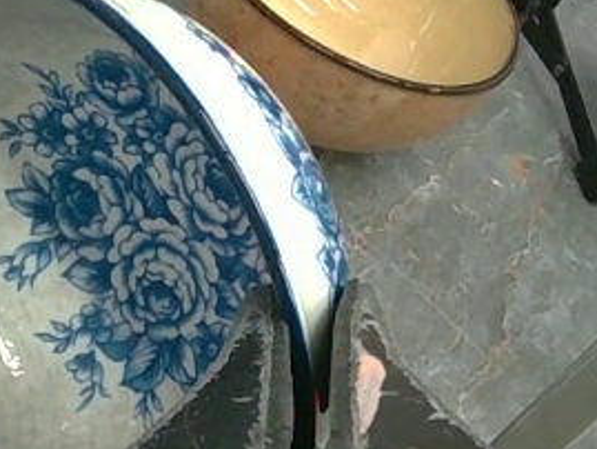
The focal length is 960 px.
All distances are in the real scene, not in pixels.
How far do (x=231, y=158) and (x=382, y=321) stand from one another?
207 millimetres

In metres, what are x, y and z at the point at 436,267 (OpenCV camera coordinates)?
(0.051, 0.016, 0.355)

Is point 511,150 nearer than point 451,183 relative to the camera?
No

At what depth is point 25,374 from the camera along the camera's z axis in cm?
19.9

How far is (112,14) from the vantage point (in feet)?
0.426

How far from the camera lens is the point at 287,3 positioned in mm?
373

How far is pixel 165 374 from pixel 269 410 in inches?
3.82

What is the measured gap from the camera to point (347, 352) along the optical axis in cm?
11.2

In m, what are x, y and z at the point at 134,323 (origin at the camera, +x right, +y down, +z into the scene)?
(-0.032, 0.019, 0.192)

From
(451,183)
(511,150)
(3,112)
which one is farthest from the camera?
(511,150)

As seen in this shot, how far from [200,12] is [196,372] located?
16.9 cm

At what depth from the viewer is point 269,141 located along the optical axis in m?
0.138

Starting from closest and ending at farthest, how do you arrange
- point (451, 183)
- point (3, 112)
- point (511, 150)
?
point (3, 112), point (451, 183), point (511, 150)

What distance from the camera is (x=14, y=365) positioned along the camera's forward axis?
0.200 metres

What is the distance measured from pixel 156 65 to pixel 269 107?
2.3 centimetres

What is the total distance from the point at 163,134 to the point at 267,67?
0.144 metres

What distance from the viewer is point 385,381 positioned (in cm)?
10.3

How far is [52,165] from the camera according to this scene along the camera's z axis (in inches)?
7.46

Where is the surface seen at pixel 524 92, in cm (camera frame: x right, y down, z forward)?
(11.0, -6.5, 46.3)

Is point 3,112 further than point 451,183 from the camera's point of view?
No

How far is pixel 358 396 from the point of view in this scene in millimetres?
98

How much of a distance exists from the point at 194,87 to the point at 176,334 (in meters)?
0.071
